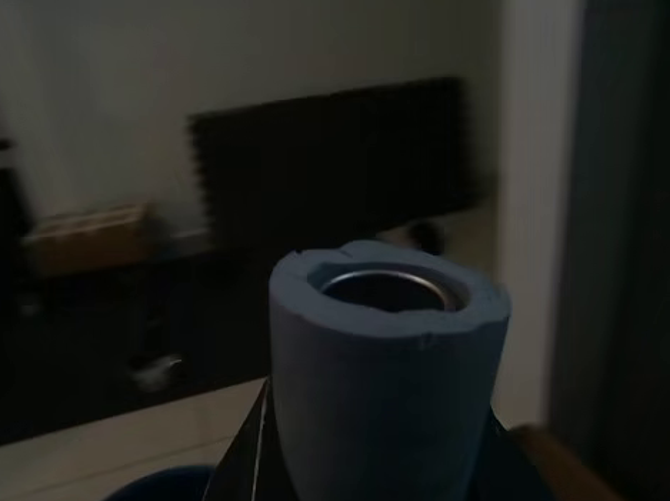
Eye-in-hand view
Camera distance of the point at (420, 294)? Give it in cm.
I'd estimate 7.5 cm.
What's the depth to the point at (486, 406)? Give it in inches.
Its depth is about 2.5 in.
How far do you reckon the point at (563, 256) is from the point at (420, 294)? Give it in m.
Roughly 0.788 m.
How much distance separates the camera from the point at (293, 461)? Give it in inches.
About 2.5 in.
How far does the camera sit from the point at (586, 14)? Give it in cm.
Estimated at 67.8 cm.
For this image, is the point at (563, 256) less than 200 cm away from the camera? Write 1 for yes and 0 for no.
1
